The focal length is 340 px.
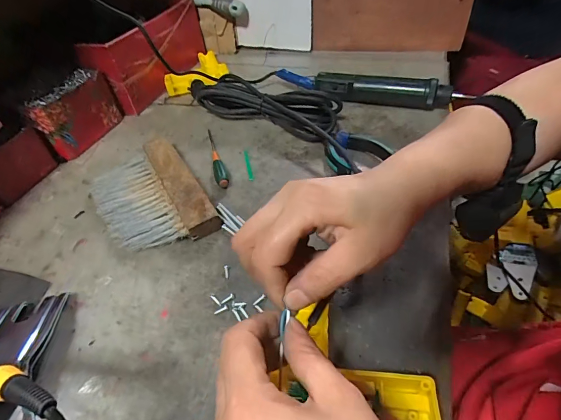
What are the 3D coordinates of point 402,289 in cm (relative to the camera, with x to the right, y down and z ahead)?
(11.3, 7.4, 31.8)

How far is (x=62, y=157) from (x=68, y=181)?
5.8 centimetres

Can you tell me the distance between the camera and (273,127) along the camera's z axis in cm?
51.4

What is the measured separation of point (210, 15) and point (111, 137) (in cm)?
32.2

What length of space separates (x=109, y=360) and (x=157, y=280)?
0.082m

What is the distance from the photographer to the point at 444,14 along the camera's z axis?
62.4 cm

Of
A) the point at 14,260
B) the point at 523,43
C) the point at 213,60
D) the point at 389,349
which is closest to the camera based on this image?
the point at 389,349

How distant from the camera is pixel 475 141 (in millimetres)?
247

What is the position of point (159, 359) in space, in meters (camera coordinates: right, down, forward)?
(-0.103, 0.128, 0.292)

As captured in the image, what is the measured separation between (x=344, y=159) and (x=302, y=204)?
235 millimetres

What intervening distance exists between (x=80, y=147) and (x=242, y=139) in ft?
0.793

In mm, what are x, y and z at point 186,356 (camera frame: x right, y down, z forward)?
(-80, 124, 290)

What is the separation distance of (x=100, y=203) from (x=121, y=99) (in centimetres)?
23.8

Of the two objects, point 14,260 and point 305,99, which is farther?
point 305,99

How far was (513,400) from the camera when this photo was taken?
288mm

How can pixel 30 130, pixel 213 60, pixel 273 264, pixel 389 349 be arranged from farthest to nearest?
pixel 213 60 > pixel 30 130 > pixel 389 349 > pixel 273 264

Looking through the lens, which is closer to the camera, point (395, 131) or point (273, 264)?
point (273, 264)

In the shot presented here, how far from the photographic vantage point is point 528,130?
257 millimetres

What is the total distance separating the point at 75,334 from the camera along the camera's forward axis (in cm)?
31.3

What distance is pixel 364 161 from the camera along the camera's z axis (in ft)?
1.441

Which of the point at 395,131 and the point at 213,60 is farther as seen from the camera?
the point at 213,60

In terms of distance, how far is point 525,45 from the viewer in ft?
3.064

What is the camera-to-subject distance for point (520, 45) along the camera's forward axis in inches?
36.80
